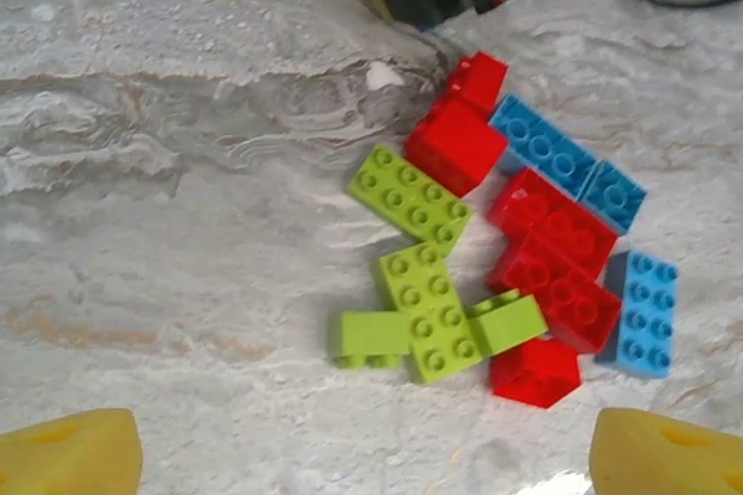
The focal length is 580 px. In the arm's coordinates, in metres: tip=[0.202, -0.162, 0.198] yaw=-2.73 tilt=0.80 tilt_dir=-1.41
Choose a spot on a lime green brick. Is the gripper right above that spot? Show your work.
Lime green brick: at (386, 185)
Spot straight below the gripper: (263, 422)
Gap right in the picture ≈ 0.057 m
Gap up in the picture ≈ 0.117 m
Picture right, in the arm's axes = (cos(yaw), sin(yaw)) = (cos(-2.73), sin(-2.73)) = (-0.916, -0.400)
Picture up, in the arm's axes = (-sin(yaw), cos(yaw)) = (0.400, -0.916)
Move = gap right × picture right + gap up × picture up = 0.057 × (-0.916, -0.400) + 0.117 × (0.400, -0.916) = (-0.005, -0.130) m
Target = tip + move = (0.202, -0.162) + (-0.005, -0.130) = (0.197, -0.292) m
Length of the move = √((-0.005)² + (-0.130)²) = 0.130 m
Lined up (within 0.02 m)? 0.130 ≥ 0.02, so no
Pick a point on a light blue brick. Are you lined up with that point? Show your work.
Light blue brick: at (638, 348)
Spot straight below the gripper: (263, 422)
Gap right in the picture ≈ 0.191 m
Gap up in the picture ≈ 0.035 m
Picture right, in the arm's axes = (cos(yaw), sin(yaw)) = (cos(-2.73), sin(-2.73)) = (-0.916, -0.400)
Picture up, in the arm's axes = (-sin(yaw), cos(yaw)) = (0.400, -0.916)
Move = gap right × picture right + gap up × picture up = 0.191 × (-0.916, -0.400) + 0.035 × (0.400, -0.916) = (-0.161, -0.108) m
Target = tip + move = (0.202, -0.162) + (-0.161, -0.108) = (0.041, -0.270) m
Length of the move = √((-0.161)² + (-0.108)²) = 0.194 m
Lined up (within 0.02 m)? 0.194 ≥ 0.02, so no
